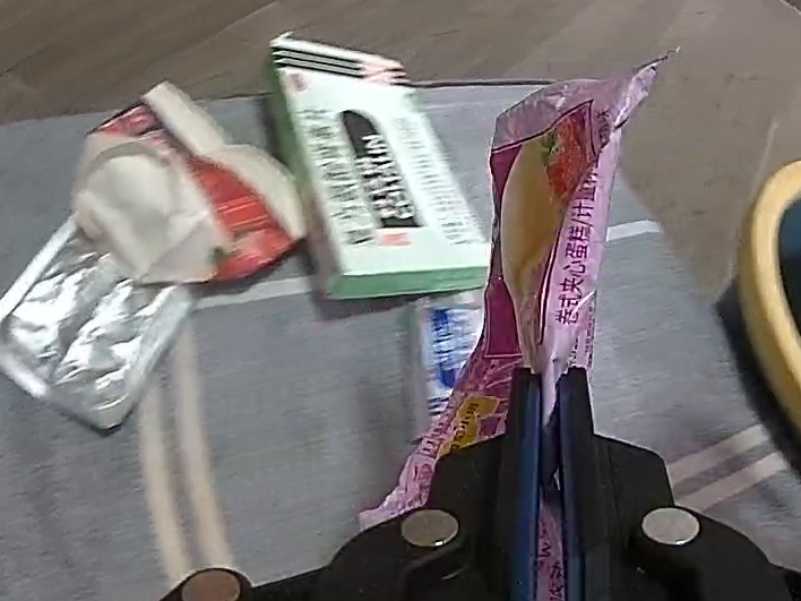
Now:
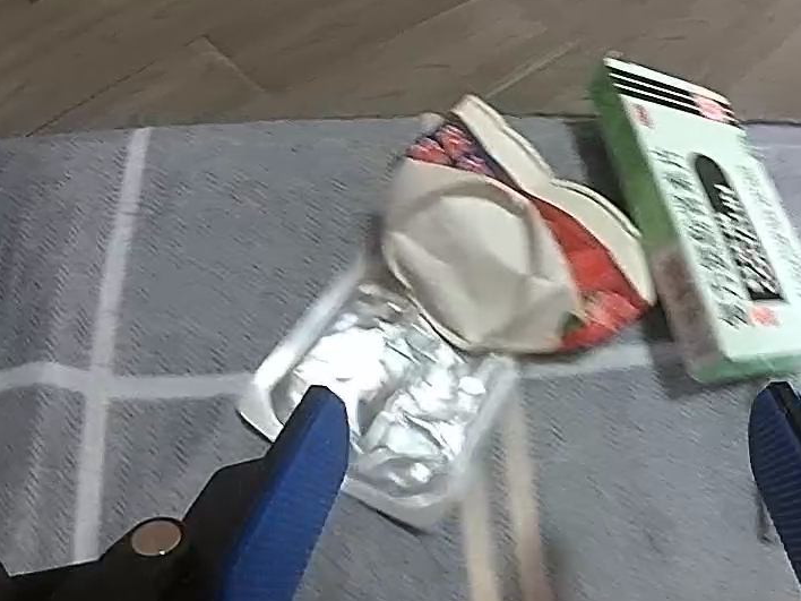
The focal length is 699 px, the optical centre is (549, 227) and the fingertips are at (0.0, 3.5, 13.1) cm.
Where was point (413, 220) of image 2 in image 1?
[92, 179]
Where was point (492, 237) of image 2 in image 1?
[149, 186]
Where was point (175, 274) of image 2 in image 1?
out of view
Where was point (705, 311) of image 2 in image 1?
[331, 236]
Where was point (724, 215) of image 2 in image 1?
[366, 158]
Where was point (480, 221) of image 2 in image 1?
[139, 174]
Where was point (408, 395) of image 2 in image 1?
[94, 322]
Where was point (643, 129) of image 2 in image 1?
[294, 93]
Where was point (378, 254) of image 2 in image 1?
[86, 217]
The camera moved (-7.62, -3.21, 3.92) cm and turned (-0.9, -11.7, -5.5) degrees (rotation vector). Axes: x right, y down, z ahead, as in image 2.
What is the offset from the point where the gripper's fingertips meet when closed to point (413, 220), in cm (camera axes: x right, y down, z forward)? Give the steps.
In image 1: (92, 179)
Lens distortion: too large to triangulate
Depth by eye ≈ 19.9 cm
Right of the camera = (x - centre x) * depth / focal length = (413 - 549) * 19.9 / 699 = -3.9 cm
Down from the camera = (y - centre y) * depth / focal length = (220 - 227) * 19.9 / 699 = -0.2 cm
Offset = (right, down, depth) - fingertips = (-3.9, -0.2, 19.9) - (0.0, 3.5, 13.1) = (-3.9, -3.7, 6.8) cm
Would closing now pinch that exact spot? no
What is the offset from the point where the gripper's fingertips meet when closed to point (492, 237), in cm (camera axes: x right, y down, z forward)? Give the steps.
In image 1: (149, 186)
Lens distortion: too large to triangulate
Depth by eye ≈ 19.8 cm
Right of the camera = (x - centre x) * depth / focal length = (492 - 549) * 19.8 / 699 = -1.6 cm
Down from the camera = (y - centre y) * depth / focal length = (237 - 227) * 19.8 / 699 = 0.3 cm
Offset = (right, down, depth) - fingertips = (-1.6, 0.3, 19.8) - (0.0, 3.5, 13.1) = (-1.6, -3.2, 6.7) cm
Would closing now pinch that exact spot? no
